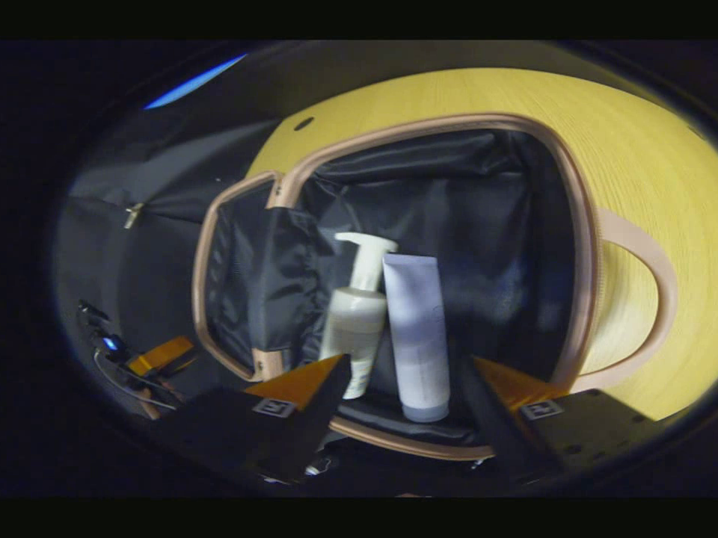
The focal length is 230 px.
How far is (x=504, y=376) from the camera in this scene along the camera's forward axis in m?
0.092

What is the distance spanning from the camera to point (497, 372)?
0.100 m

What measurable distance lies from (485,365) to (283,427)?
0.404 ft

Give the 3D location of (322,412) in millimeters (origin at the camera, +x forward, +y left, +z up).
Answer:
(91, 23, -81)

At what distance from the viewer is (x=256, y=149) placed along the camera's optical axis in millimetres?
474

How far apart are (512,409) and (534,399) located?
0.016 m

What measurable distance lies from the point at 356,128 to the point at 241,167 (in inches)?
15.12

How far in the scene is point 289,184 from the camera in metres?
0.209

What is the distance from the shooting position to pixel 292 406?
2.97 inches

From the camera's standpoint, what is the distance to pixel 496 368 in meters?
0.107

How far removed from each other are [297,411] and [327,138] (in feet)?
1.464

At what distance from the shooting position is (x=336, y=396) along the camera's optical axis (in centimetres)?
11.7

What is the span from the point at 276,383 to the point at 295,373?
0.017 meters

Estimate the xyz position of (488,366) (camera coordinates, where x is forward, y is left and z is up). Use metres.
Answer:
(0.111, -0.078, -0.068)

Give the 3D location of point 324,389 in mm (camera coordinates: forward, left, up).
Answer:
(103, 22, -71)

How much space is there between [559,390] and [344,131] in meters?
0.467

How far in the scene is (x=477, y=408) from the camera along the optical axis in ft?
0.284

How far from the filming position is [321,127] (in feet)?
1.232
